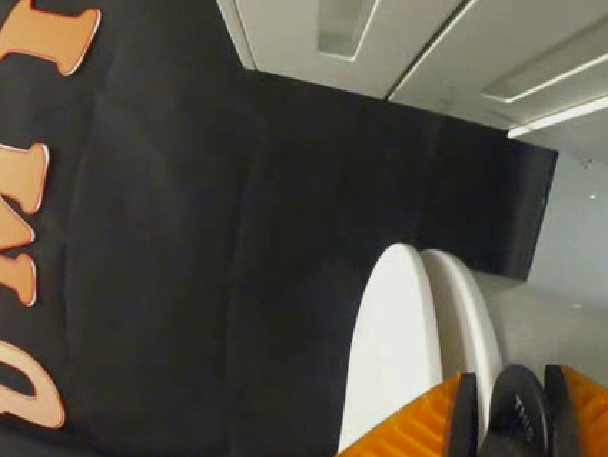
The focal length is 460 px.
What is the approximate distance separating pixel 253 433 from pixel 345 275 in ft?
2.227

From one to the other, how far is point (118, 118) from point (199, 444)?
107.9cm

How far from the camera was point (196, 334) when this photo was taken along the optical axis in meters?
1.194

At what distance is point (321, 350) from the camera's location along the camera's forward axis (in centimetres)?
128.0

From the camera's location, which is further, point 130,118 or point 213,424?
point 213,424

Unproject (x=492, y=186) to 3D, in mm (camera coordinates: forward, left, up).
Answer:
(1231, -536, 135)

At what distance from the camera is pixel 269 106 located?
106.3cm

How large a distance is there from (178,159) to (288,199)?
0.296 metres

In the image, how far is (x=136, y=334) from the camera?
1160 mm

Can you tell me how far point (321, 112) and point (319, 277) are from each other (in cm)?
47.4

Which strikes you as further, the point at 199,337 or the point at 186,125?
the point at 199,337

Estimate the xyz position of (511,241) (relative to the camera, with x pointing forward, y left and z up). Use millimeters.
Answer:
(1276, -612, -51)

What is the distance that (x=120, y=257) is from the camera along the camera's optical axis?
3.601 feet

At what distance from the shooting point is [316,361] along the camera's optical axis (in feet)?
4.231

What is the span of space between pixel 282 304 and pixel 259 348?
0.551ft

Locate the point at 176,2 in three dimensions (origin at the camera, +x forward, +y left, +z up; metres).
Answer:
(0.954, 0.365, 0.570)

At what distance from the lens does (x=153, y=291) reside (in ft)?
3.739

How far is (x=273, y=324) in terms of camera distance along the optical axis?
122.7cm

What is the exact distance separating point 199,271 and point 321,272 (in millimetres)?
320

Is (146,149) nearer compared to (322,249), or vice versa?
(146,149)

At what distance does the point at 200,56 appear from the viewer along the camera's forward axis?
1.002m
